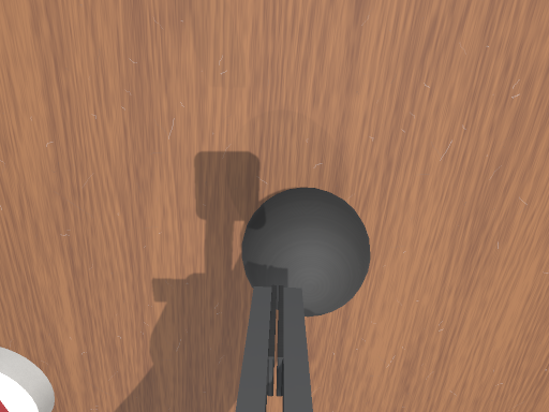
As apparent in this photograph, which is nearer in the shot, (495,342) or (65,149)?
(65,149)

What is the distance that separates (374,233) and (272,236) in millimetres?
87

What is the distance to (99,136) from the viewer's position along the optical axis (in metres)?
0.19

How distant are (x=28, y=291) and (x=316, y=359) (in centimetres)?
21.0

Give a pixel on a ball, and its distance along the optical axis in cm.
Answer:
(308, 248), 14.0 cm

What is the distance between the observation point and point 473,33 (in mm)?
165

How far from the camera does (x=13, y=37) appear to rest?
0.17m

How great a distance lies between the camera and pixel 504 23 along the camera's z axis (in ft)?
0.54

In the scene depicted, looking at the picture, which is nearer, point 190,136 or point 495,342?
point 190,136

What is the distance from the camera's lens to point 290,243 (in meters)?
0.14

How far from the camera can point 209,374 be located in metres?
0.25

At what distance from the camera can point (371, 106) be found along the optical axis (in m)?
0.18

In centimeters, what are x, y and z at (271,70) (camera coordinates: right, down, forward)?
(-0.1, -7.2, 17.3)

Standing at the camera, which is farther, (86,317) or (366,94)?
(86,317)

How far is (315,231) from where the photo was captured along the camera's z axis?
142mm

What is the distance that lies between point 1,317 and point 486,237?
1.101 ft

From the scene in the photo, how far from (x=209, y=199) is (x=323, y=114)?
0.274ft

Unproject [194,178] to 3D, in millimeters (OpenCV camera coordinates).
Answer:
(-48, -16, 195)
